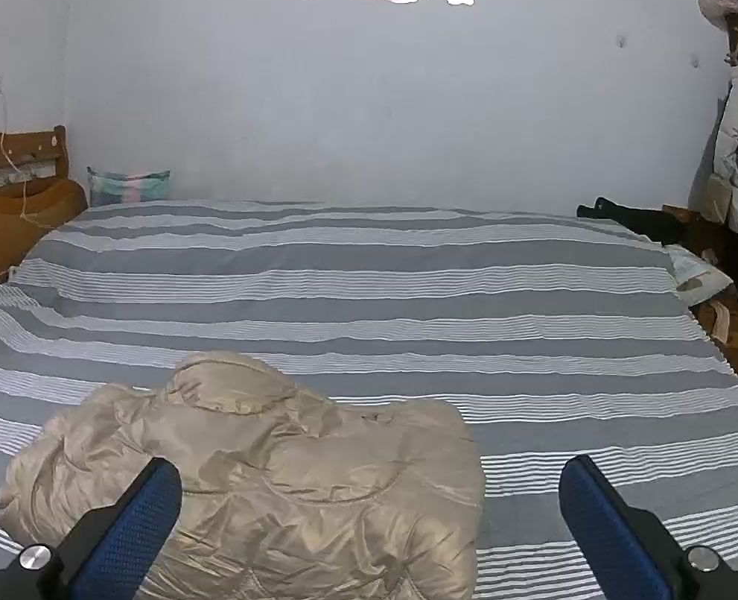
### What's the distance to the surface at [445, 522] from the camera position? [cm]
around 31.2 cm

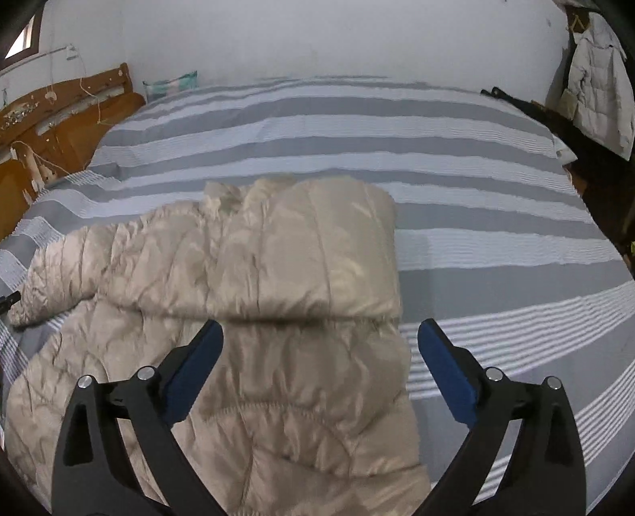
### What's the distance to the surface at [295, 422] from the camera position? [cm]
around 14.2 cm

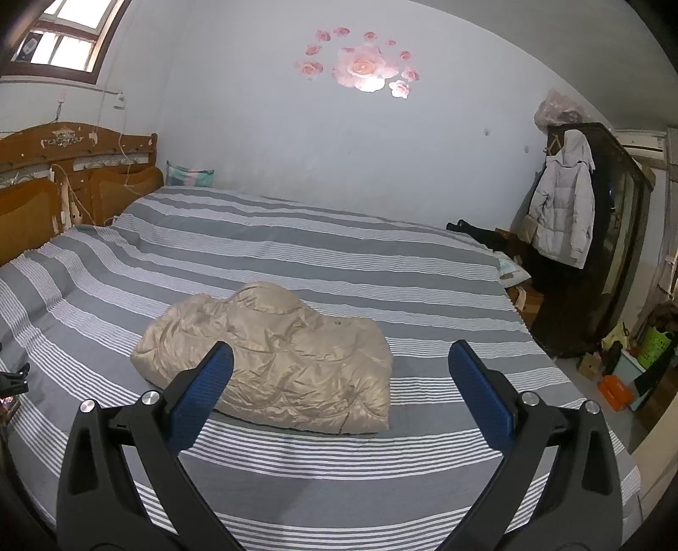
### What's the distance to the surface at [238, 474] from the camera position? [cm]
around 27.5 cm

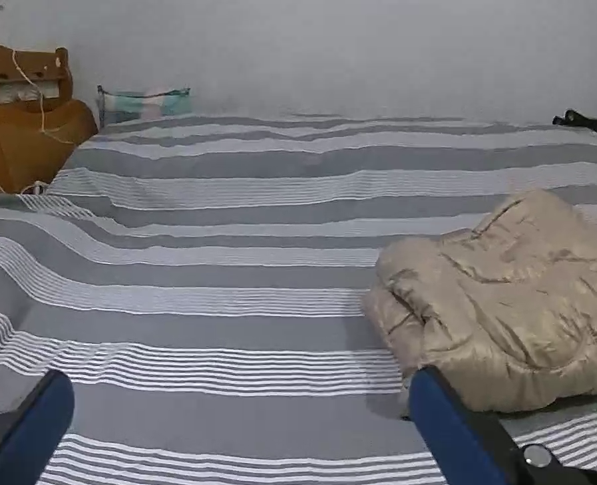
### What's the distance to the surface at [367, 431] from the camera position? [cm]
around 34.3 cm

